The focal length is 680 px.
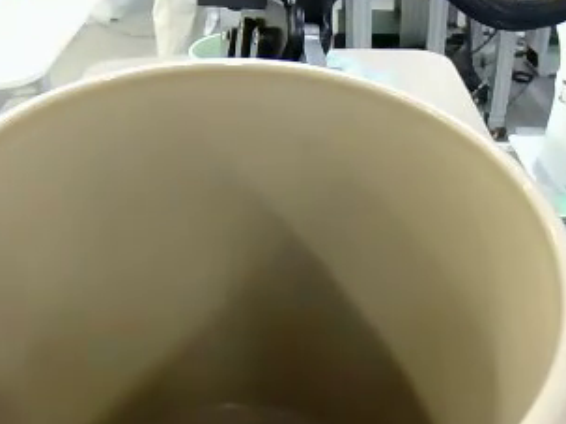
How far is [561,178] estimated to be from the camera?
0.988 metres

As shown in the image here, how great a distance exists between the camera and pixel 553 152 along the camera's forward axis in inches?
39.23

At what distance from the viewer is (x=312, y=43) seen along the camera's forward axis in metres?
0.322

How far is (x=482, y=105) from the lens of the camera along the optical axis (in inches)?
103.79

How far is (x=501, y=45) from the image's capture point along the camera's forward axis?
8.027ft

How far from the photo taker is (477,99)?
262.3 centimetres
